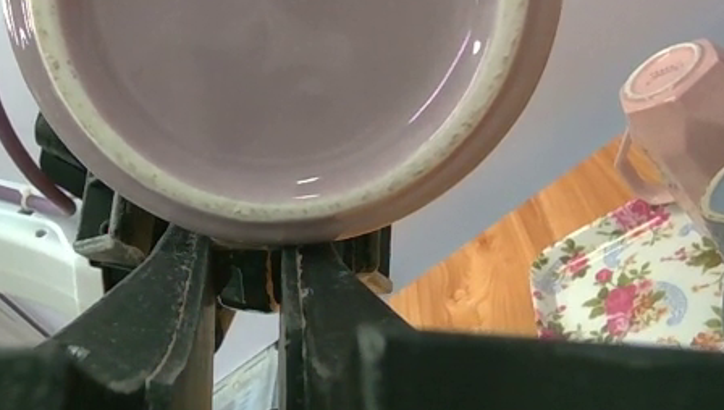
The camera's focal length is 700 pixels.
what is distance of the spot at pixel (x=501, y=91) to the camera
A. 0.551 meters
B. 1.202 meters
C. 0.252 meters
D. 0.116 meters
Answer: D.
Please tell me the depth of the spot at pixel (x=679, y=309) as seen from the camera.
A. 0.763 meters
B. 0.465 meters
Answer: B.
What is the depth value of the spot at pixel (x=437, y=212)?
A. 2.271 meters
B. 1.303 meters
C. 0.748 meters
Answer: C.
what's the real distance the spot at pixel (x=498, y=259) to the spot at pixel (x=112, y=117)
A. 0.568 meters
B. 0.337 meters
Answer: A.
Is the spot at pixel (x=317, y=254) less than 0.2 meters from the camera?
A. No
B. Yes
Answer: B.
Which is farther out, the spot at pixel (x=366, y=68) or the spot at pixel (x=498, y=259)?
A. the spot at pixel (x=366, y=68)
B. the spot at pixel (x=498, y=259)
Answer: B.
